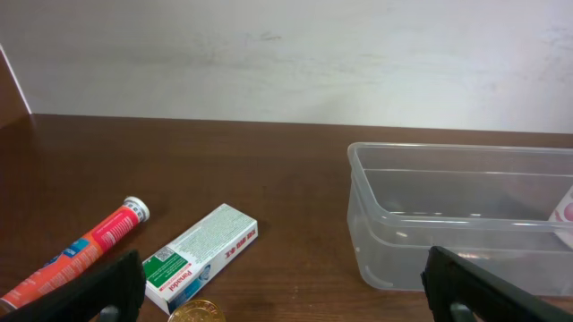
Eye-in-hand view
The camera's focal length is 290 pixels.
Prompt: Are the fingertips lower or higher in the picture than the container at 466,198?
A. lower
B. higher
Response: A.

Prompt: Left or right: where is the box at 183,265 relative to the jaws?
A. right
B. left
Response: B.

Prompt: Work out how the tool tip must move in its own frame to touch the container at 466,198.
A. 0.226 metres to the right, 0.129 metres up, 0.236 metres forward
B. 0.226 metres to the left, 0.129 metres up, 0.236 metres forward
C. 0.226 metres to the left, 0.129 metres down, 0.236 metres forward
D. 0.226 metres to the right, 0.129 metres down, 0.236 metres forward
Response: D.

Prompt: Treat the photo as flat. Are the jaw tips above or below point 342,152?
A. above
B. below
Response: B.

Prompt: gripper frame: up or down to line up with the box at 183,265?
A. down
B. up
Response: A.

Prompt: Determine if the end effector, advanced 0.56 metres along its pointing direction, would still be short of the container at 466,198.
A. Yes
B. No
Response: B.

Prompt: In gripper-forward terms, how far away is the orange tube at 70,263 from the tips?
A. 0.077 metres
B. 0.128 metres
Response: B.

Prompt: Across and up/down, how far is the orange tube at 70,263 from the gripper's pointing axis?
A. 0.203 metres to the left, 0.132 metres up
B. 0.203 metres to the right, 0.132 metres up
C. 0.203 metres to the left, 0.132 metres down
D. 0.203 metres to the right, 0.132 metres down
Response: C.

